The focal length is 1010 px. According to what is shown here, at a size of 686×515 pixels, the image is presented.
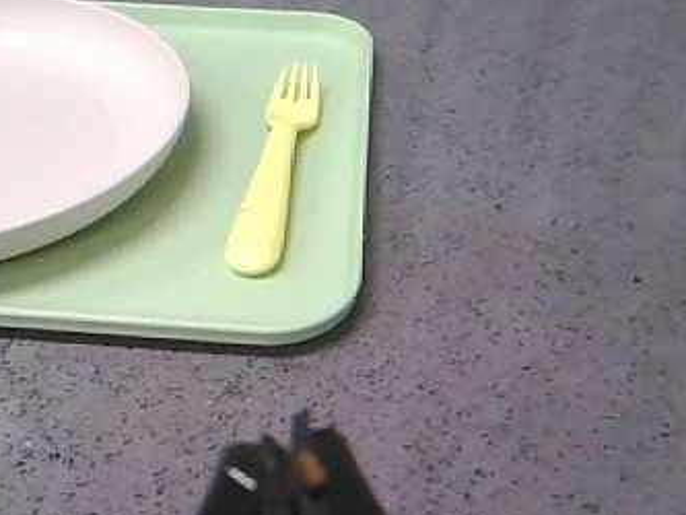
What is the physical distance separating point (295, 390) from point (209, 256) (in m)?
0.080

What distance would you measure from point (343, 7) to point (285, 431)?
33.8 cm

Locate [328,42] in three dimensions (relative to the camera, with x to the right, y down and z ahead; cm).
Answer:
(-0.8, -11.9, 55.8)

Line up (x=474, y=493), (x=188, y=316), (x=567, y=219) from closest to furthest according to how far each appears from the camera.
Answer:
(x=474, y=493) < (x=188, y=316) < (x=567, y=219)

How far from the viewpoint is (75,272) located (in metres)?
0.391

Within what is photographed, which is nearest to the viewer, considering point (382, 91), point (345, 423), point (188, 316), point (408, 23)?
point (345, 423)

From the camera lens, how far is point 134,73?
0.493 metres

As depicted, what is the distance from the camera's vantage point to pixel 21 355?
0.357m

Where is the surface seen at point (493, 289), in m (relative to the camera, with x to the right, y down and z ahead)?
(0.058, 0.012, 0.399)

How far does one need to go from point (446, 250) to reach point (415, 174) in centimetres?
5.7

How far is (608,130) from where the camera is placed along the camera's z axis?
1.639 feet

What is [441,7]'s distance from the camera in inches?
23.90

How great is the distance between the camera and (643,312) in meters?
0.393

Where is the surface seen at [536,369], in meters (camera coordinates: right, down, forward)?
(0.068, 0.039, 0.365)

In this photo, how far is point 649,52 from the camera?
22.37 inches

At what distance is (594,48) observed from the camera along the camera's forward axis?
1.873 ft

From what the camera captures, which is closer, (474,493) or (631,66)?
(474,493)

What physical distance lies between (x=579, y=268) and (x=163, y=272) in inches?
6.50

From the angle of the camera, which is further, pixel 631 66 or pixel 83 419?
pixel 631 66

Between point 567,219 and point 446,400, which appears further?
point 567,219

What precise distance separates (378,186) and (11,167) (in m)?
0.165

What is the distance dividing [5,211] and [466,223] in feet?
0.641

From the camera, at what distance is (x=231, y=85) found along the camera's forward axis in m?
0.517
